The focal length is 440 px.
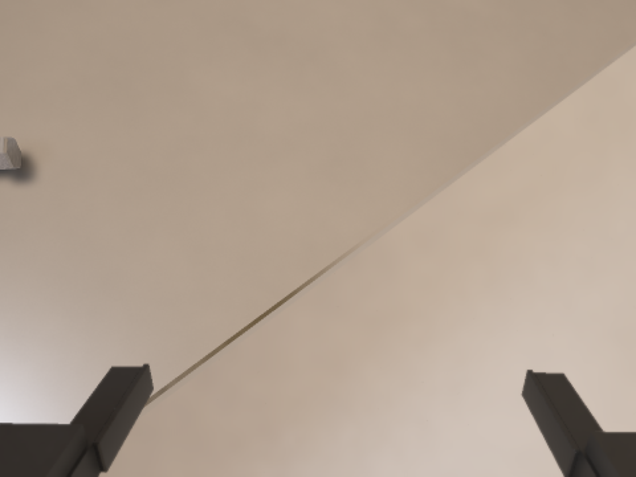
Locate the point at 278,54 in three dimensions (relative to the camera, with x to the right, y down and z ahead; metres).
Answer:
(-0.025, -0.117, 0.282)

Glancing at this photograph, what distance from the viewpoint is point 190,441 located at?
894 mm

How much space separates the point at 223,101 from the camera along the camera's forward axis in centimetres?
26.5

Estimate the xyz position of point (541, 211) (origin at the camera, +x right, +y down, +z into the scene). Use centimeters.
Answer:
(62.0, -7.6, 118.1)

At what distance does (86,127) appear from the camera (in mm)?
248

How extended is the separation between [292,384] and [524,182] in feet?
2.740

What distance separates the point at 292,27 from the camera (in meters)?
0.291

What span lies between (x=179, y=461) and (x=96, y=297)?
795 mm

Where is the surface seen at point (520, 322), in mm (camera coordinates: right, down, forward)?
(505, 210, 1065)

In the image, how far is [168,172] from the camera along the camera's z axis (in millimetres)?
246

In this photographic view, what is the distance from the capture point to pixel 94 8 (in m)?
0.275

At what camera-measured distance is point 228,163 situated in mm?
252

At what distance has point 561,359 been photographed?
3.432ft

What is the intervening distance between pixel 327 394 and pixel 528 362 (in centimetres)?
49.5

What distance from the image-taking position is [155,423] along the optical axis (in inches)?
35.34

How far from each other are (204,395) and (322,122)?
2.633 feet

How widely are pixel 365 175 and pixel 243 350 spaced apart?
0.781 metres

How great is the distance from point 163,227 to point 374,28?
0.195 metres
